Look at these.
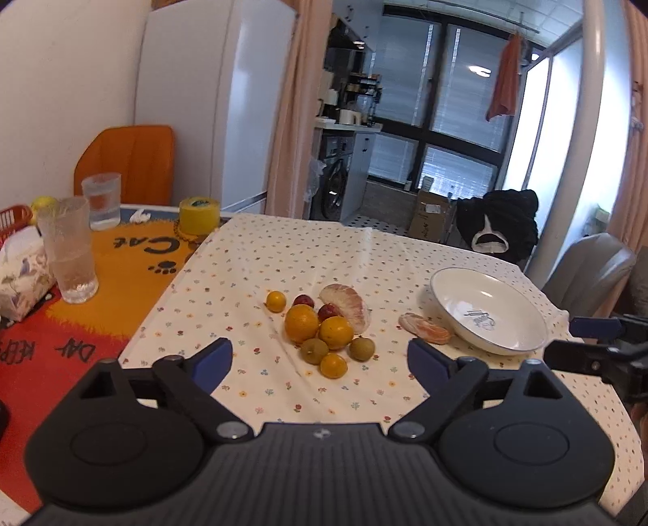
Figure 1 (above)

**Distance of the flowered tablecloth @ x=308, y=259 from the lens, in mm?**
497 millimetres.

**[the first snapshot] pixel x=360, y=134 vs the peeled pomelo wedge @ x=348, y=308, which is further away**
Pixel x=360, y=134.

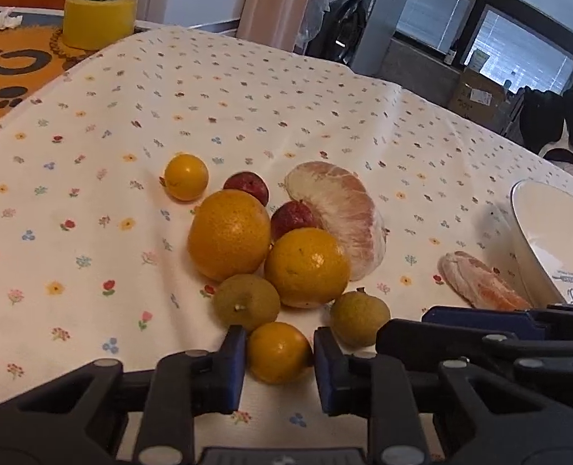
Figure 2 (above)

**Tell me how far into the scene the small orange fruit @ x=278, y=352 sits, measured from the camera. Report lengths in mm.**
154 millimetres.

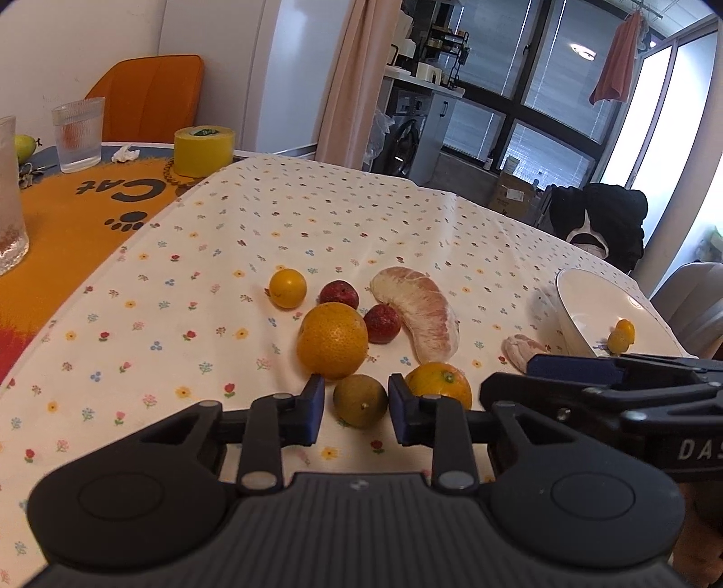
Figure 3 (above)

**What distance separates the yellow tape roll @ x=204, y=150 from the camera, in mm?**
340 millimetres.

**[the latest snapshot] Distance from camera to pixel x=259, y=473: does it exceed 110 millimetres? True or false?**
False.

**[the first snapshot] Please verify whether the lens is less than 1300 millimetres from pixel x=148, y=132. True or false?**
True.

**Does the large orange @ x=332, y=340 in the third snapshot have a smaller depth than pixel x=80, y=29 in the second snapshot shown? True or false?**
True.

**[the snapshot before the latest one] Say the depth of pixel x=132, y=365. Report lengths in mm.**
148 millimetres.

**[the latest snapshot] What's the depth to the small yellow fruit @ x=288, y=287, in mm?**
209 millimetres.

